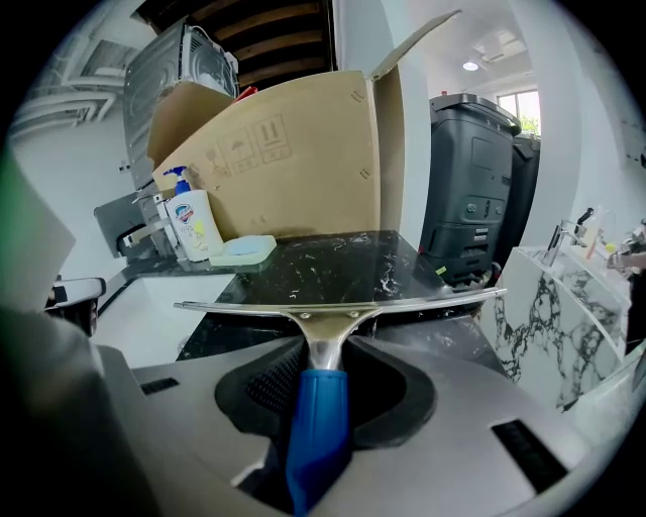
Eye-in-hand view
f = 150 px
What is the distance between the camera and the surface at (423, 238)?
I'd say 28.4 in.
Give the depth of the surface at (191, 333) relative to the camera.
About 5.3 in from the camera.
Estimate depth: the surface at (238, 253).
10.3 in or so.
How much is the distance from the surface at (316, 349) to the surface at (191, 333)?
Around 6.1 in.
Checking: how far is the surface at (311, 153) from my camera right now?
Somewhere near 8.8 in.
